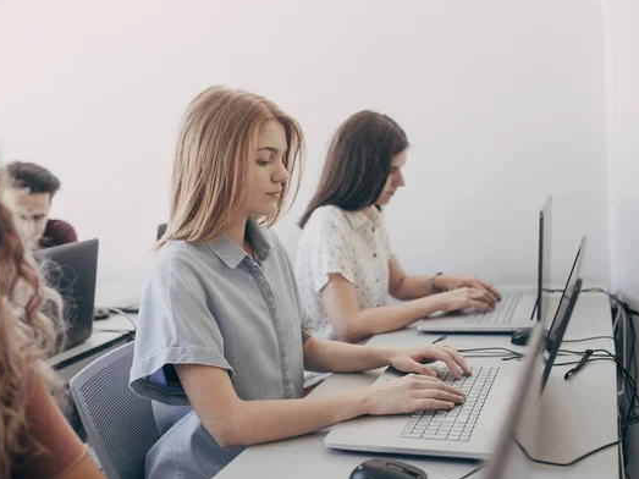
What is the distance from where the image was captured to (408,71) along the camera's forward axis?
8.45 feet

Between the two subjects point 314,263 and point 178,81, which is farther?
point 178,81

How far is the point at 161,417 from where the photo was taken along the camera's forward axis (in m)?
1.47

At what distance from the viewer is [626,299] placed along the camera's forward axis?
2323mm

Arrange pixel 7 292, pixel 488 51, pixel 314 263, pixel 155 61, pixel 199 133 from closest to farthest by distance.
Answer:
pixel 7 292 < pixel 199 133 < pixel 314 263 < pixel 488 51 < pixel 155 61

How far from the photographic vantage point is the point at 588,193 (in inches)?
94.4

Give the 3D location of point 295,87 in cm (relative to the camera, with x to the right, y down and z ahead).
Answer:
(-9, -57, 272)

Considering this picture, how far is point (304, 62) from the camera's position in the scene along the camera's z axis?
270 cm

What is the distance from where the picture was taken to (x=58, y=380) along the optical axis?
0.97 m

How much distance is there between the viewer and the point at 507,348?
65.7 inches

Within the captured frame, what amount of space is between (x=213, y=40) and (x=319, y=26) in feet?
1.43

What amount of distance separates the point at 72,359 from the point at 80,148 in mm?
1270

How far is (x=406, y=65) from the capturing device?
2.58 meters

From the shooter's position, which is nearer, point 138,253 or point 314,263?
point 314,263

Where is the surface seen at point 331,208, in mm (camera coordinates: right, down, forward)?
(36, -91, 2119)

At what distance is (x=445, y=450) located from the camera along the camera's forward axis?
108 centimetres

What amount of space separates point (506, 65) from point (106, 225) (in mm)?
1730

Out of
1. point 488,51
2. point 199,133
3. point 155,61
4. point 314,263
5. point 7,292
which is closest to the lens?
point 7,292

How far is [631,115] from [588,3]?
0.39 metres

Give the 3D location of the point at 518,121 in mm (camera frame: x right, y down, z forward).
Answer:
(675, -400, 2455)

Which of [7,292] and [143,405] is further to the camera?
[143,405]

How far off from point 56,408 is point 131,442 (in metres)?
0.50

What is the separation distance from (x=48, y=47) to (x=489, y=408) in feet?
8.33
